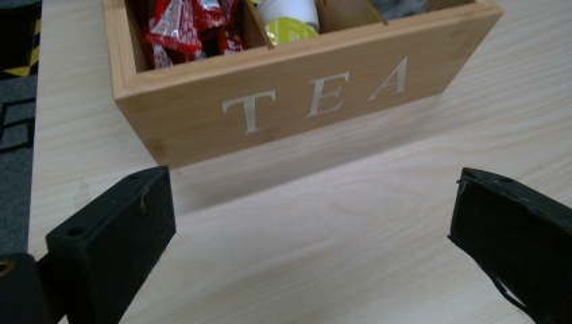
Q: Given pixel <66, 37> and the capsule at <290, 24>, return the one closer to the camera. Tell me briefly.
A: The capsule at <290, 24> is closer.
Q: Given pixel <354, 280> and pixel <309, 16>, return the one closer to the camera. Tell me briefly.
A: Pixel <354, 280> is closer.
Q: what depth is pixel <38, 207> at
Report lengths in centimetres. Roughly is fine. Tell me briefly.
A: Pixel <38, 207> sits about 18 centimeters away.
Q: Are the camera and pixel <240, 130> separated by more than 10 centimeters?
A: yes
Q: What's the distance from my viewpoint to pixel <368, 185>, in centimetres? Roughly is fine. Tell me briefly.
A: It's roughly 20 centimeters from the lens.
Q: Could you estimate how far pixel <310, 235> is from the camera, in centimetres? Roughly is fine. Tell me briefly.
A: 18 centimeters.
